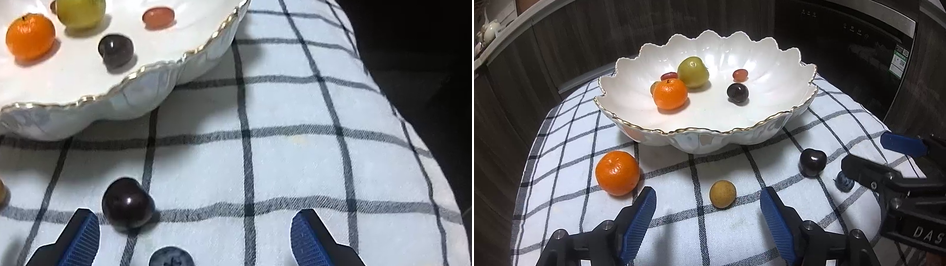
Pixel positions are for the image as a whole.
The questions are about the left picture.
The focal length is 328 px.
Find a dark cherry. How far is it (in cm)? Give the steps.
Pixel: (127, 202)
Opposite edges: (108, 185), (144, 226)
Span in the image = √((144 − 108)² + (226 − 185)²) = 55 px
Actual span ≈ 2.7 cm
Distance from the camera = focal length × actual span / span in the image = 328 × 2.7 / 55 = 16.1 cm
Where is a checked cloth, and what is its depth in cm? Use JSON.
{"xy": [296, 129], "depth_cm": 20.5}
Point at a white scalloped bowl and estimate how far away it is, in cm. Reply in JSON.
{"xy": [63, 123], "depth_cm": 16.0}
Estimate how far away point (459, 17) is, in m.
0.34
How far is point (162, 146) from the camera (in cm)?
20.5
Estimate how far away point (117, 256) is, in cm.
15.6
